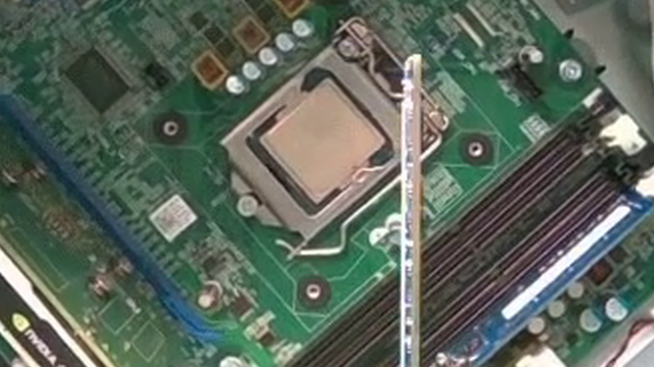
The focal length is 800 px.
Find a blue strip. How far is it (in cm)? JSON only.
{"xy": [7, 105], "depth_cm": 26.4}
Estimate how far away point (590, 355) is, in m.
0.29
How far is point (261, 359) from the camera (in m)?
0.28
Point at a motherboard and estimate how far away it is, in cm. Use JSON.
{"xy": [95, 171], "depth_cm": 27.6}
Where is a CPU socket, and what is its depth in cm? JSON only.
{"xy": [313, 151], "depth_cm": 27.2}
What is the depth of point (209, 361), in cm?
27.6
